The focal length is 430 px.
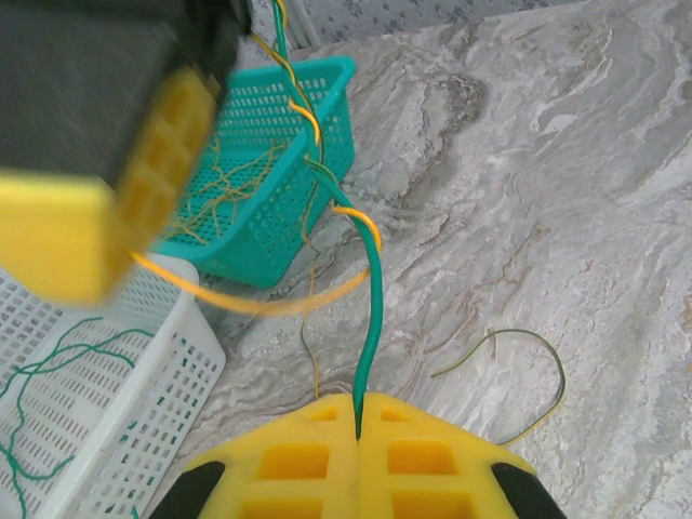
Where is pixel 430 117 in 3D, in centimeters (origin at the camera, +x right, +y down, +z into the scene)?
(9.2, -16.5, 48.8)

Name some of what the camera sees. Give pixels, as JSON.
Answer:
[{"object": "dark green cable", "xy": [375, 283]}, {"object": "yellow cable", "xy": [261, 304]}]

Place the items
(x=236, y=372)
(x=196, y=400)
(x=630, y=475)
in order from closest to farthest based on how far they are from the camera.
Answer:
(x=630, y=475) < (x=196, y=400) < (x=236, y=372)

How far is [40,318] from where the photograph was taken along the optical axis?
498mm

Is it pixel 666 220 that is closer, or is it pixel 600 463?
pixel 600 463

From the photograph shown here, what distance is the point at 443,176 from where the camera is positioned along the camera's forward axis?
42.2 cm

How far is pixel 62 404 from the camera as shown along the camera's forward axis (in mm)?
429

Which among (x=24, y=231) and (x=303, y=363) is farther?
(x=303, y=363)

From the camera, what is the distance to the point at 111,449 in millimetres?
266

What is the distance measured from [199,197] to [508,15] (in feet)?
1.567

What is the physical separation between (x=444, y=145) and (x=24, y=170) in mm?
417

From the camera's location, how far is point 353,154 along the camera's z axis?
485 millimetres

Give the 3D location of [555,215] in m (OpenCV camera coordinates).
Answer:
(0.166, -0.036, 0.344)

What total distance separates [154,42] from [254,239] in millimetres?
281

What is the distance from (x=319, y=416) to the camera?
8.0 centimetres

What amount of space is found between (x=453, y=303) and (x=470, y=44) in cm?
38.9

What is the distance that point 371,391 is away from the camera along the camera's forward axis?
1.034 ft

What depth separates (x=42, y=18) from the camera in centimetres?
7.7
